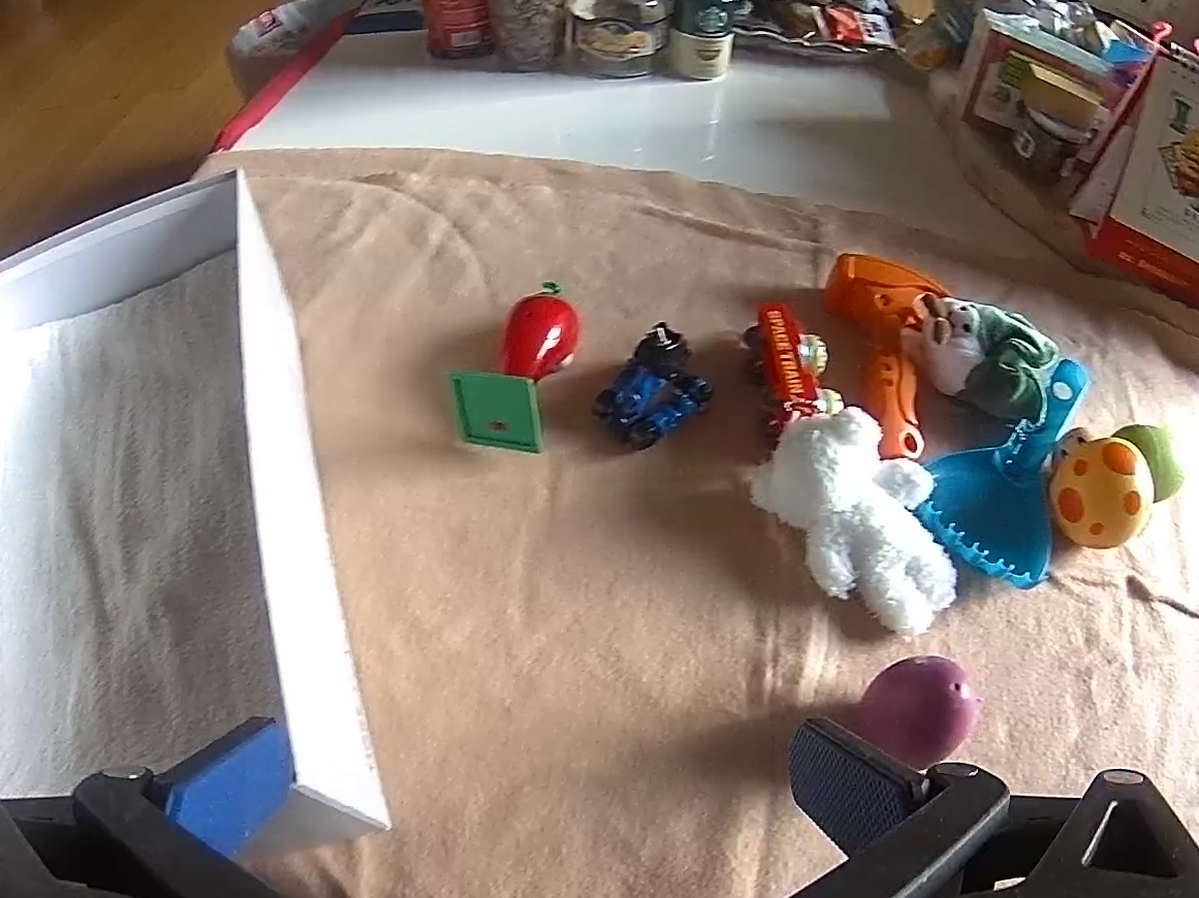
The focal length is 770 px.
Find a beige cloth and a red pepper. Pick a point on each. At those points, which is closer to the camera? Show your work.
Beige cloth: at (592, 649), depth: about 35.5 cm
Red pepper: at (540, 332), depth: about 40.0 cm
Comparison: 35.5 < 40.0
Closer: beige cloth
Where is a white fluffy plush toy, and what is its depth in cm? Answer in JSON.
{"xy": [827, 481], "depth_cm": 33.5}
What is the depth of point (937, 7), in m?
0.604
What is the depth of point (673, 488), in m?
0.392
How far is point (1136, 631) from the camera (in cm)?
34.2
